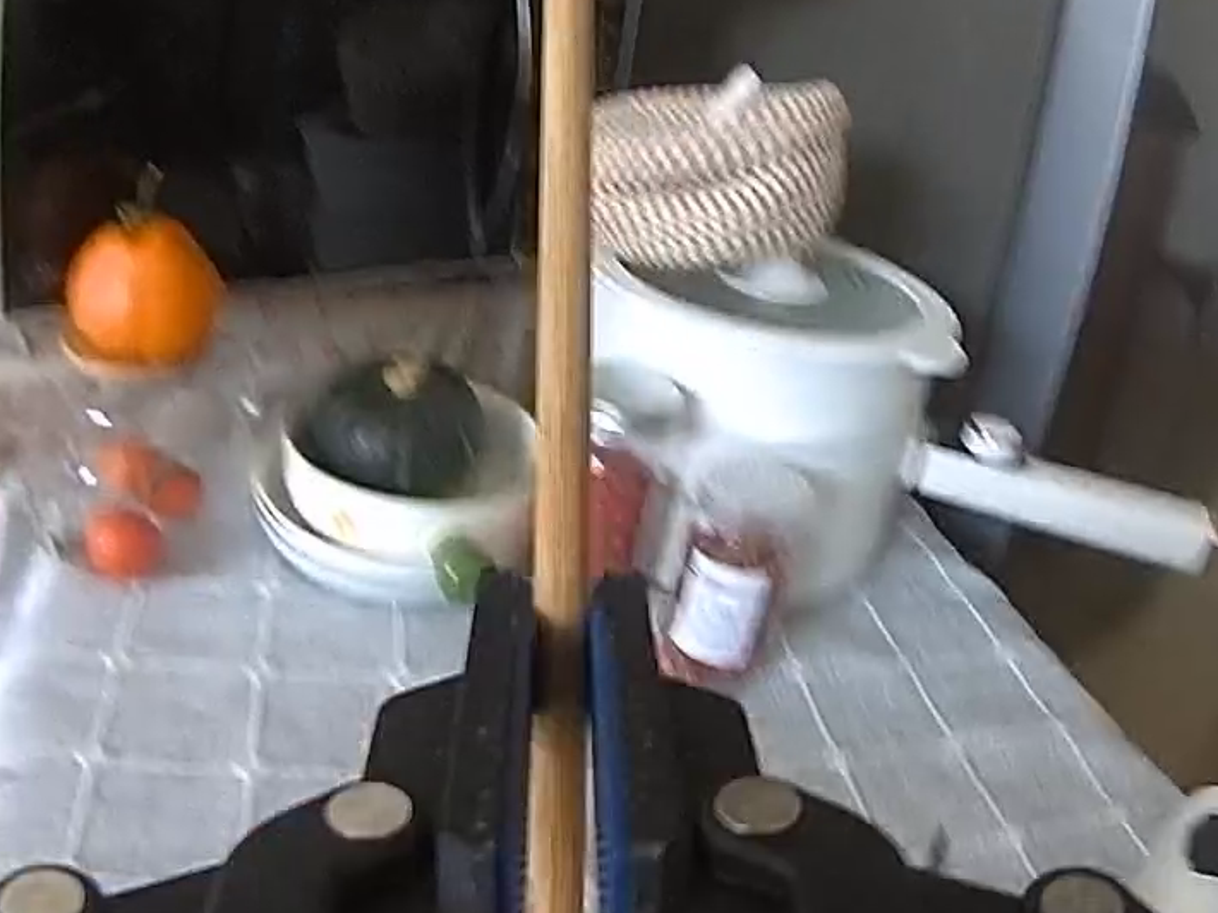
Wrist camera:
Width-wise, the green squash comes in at 9.6 centimeters.
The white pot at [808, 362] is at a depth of 53.5 centimeters.
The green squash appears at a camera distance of 56.5 centimeters.
